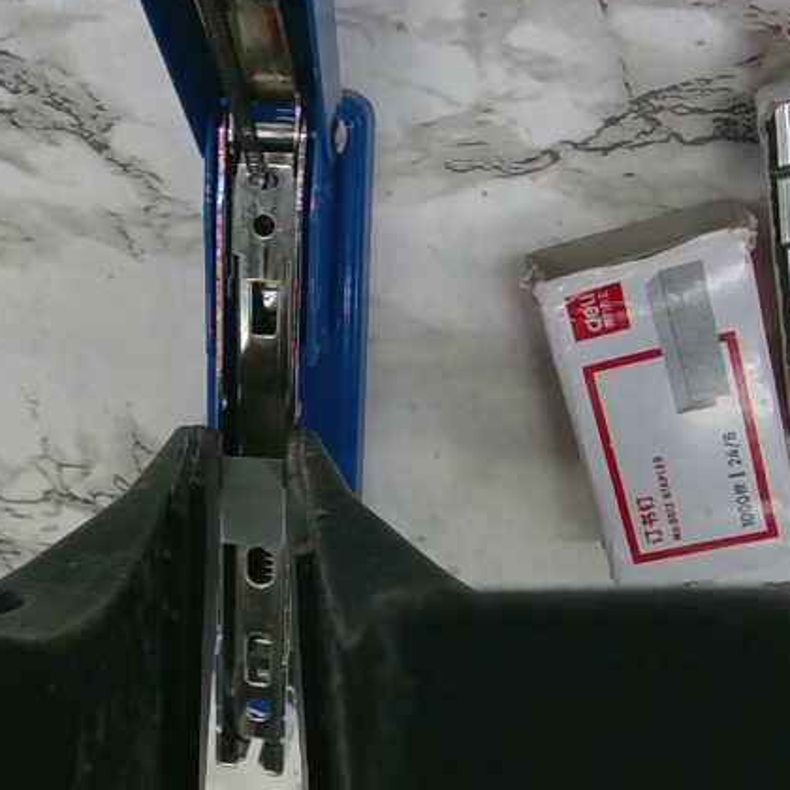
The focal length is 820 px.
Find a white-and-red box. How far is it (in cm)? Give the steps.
Pixel: (674, 397)
Endpoints: (574, 424), (773, 377)
Size in pixels = √((773 − 574)² + (424 − 377)²) = 204 px
Physical size ≈ 3.6 cm
Distance from the camera = focal length × physical size ÷ size in pixels = 820 × 3.6 ÷ 204 = 14.5 cm
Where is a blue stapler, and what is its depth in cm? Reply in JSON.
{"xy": [333, 264], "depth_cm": 16.0}
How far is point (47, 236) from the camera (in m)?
0.185
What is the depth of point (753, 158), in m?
0.149
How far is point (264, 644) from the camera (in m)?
0.169
